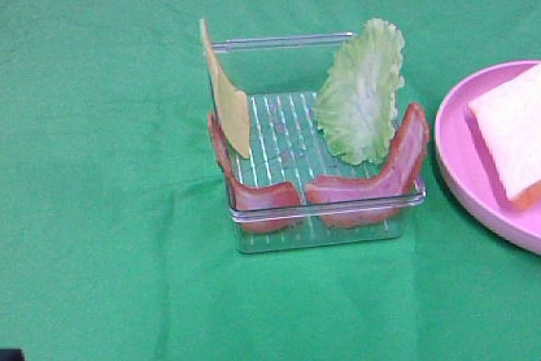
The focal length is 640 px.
Which way does the lettuce travel if it's shoved inward, toward the photo's middle, right or left?

left

To turn away from the lettuce, should the wrist camera pan right or left?

left

